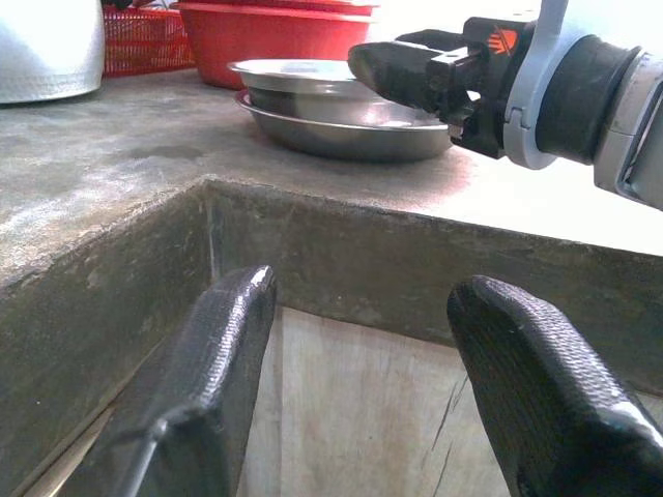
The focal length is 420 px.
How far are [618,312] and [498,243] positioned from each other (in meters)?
0.07

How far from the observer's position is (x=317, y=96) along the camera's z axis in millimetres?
257

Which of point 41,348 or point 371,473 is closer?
point 41,348

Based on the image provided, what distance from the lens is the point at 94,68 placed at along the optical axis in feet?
1.37

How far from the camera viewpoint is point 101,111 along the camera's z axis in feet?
1.25

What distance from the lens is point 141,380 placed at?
0.06 meters

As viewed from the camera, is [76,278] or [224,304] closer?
[224,304]

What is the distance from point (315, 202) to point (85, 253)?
0.11m

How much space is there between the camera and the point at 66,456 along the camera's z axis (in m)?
0.18

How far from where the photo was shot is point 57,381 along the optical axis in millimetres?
162

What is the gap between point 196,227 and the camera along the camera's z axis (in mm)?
237

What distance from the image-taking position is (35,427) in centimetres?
15.6

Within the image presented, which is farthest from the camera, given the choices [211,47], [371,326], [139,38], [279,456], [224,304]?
[139,38]

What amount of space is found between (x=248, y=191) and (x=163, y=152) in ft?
0.28

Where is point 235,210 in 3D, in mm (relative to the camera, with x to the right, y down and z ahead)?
(-58, -22, 239)

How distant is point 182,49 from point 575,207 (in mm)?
649

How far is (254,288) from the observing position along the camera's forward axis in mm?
86

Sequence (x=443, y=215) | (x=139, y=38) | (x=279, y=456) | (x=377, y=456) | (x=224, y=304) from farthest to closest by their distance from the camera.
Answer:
(x=139, y=38), (x=279, y=456), (x=377, y=456), (x=443, y=215), (x=224, y=304)

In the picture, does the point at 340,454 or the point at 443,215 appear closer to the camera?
the point at 443,215

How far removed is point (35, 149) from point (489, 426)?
304mm

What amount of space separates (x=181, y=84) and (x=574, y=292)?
529 mm

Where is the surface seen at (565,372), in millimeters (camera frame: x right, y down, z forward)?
(34, 18, 62)

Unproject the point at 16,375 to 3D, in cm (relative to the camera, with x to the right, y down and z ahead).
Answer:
(-11.0, 4.3, 14.3)
